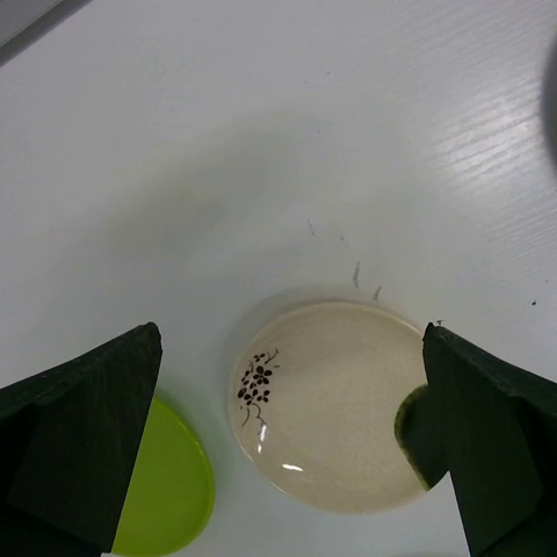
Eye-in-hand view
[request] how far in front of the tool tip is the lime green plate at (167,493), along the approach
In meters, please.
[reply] 0.014 m.
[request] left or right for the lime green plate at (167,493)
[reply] Left.
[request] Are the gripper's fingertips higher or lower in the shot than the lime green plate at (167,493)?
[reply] Higher.
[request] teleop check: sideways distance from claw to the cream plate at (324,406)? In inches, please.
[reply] 0.6 in to the right.
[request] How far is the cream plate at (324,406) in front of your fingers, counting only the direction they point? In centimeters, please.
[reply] 4.9 cm.
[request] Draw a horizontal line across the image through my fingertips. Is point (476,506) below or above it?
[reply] Below.
